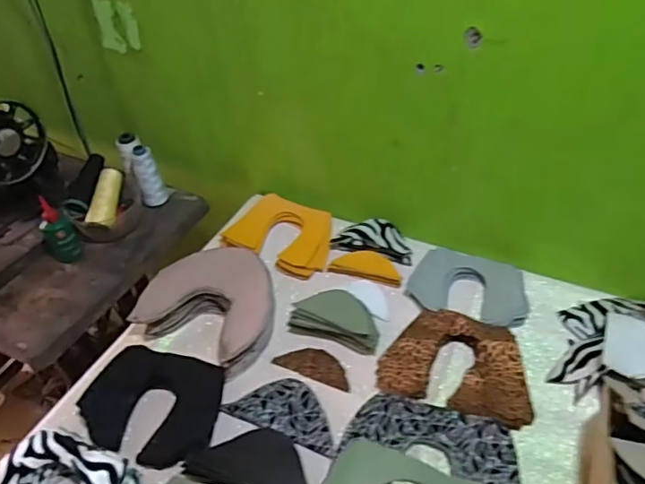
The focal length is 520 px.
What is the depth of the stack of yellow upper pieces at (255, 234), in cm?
84.4
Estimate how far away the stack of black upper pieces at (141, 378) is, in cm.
64.0
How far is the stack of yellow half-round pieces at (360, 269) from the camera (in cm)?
79.2
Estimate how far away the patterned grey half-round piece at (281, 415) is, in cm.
63.5
